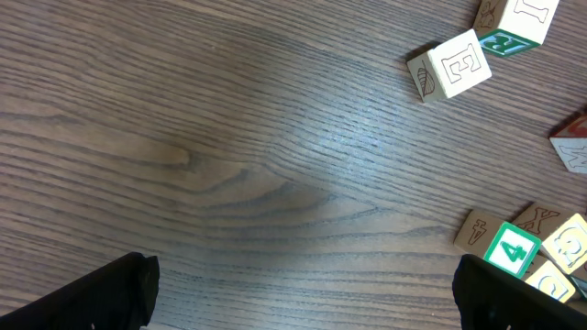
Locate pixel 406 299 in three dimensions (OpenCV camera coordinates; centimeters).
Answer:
(8.2, 9.7, 21.6)

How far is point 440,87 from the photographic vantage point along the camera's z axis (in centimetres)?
17.5

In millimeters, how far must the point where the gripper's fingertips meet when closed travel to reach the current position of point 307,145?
116

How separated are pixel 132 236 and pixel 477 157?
0.244m

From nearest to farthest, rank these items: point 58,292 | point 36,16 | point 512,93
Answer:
point 58,292, point 36,16, point 512,93

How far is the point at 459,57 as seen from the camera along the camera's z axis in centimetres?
17.1

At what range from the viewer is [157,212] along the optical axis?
7.78 inches

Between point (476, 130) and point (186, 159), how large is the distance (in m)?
0.200

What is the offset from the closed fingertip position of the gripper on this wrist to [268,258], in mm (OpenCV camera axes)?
(-17, 30, 111)

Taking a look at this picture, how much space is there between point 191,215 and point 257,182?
0.050 m

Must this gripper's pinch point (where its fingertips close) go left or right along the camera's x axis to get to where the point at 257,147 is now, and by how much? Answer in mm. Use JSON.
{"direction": "left", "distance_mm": 24}

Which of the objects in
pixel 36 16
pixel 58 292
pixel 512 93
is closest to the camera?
pixel 58 292

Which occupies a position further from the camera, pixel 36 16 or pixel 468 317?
pixel 36 16

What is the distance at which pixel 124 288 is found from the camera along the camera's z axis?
0.261 feet

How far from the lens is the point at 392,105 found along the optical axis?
202 millimetres

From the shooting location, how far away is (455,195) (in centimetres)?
21.1

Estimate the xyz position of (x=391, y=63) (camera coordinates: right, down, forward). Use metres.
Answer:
(0.065, -0.069, 0.199)

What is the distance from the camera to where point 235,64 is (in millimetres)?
193

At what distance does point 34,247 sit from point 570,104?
382 mm

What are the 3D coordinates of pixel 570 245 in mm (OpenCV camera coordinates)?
(174, 50, 187)

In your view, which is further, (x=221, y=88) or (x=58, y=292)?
(x=221, y=88)

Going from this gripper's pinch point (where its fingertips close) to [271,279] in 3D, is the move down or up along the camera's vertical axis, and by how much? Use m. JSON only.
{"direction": "down", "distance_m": 0.045}

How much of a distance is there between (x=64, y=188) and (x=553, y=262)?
320mm

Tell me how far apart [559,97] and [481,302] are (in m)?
0.208

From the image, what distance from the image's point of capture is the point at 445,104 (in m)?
0.204

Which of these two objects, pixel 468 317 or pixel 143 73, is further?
pixel 143 73

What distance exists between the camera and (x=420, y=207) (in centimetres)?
21.0
